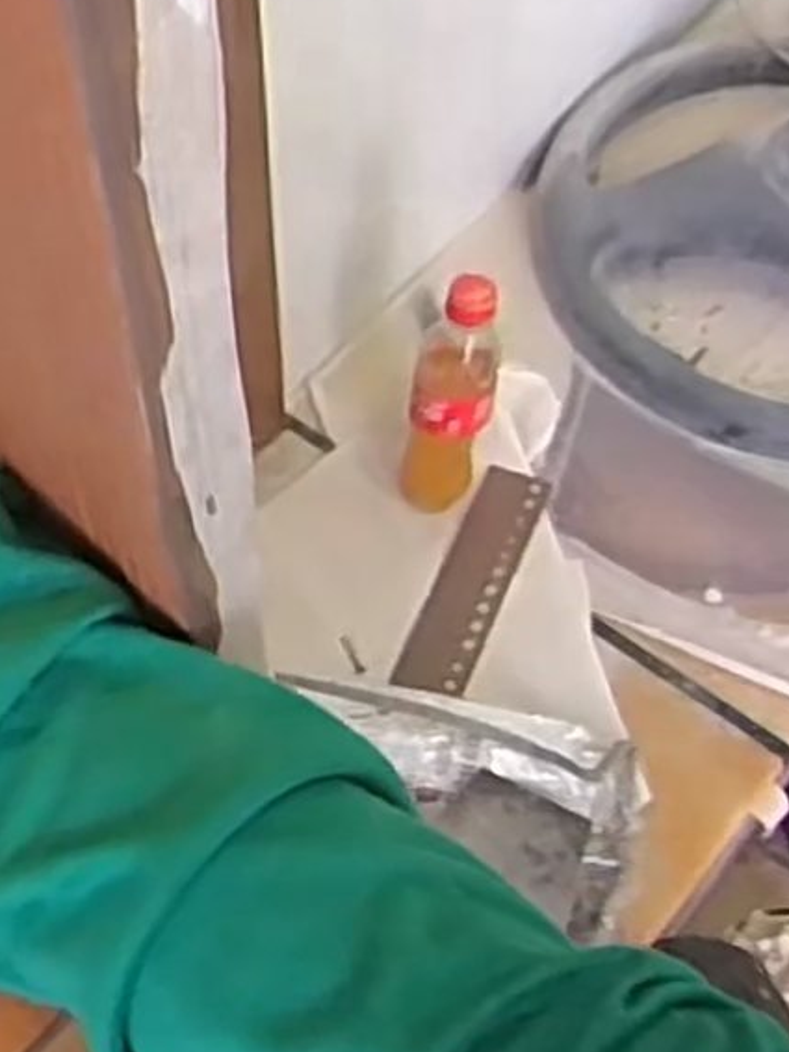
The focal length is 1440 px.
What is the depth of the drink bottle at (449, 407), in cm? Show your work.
Edges: (472, 272), (434, 513)
True span ≈ 15.2 cm
Span in pixels = √((472 - 434)² + (513 - 272)²) = 244 px
Distance from the camera = focal length · true span / span in pixels = 1440 · 15.2 / 244 = 89.7 cm
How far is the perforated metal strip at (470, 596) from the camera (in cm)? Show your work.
Edges: (526, 475), (424, 692)
True span ≈ 15.8 cm
Span in pixels = √((526 - 424)² + (692 - 475)²) = 240 px
Distance from the camera = focal length · true span / span in pixels = 1440 · 15.8 / 240 = 94.8 cm
